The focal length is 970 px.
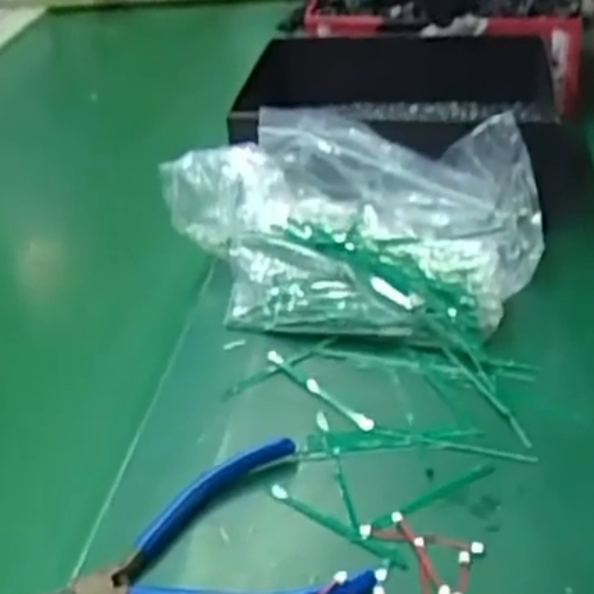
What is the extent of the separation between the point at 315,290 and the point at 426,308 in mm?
72

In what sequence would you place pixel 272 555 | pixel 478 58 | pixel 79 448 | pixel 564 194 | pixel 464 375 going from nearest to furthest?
pixel 272 555 → pixel 464 375 → pixel 564 194 → pixel 478 58 → pixel 79 448

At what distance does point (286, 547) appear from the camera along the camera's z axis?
46.1 centimetres

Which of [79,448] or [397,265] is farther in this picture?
[79,448]

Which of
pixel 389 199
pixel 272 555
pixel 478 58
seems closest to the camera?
pixel 272 555

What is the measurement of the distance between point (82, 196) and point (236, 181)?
523 millimetres

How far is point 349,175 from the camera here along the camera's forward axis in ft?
1.976

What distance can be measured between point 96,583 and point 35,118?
31.87 inches

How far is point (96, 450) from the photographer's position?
1.081 meters

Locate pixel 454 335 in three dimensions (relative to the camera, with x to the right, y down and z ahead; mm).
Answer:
(92, 22, 562)

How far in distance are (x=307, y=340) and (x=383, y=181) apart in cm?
10.9

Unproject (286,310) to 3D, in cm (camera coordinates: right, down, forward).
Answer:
(-0.6, 0.8, 60.7)

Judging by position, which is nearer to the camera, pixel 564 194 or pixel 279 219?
pixel 279 219

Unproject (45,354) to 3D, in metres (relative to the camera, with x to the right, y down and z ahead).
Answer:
(-0.281, 0.064, 1.088)

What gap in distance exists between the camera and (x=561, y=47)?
837mm

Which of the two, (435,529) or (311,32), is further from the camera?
(311,32)

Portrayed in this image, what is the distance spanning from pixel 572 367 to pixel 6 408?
2.237 feet

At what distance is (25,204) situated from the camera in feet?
3.591

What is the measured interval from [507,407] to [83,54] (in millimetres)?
906

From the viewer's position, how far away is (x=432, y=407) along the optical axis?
53.4 centimetres

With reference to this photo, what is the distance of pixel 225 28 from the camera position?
4.369 ft

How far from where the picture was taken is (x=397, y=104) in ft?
2.663

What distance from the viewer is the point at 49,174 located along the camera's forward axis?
1117 mm
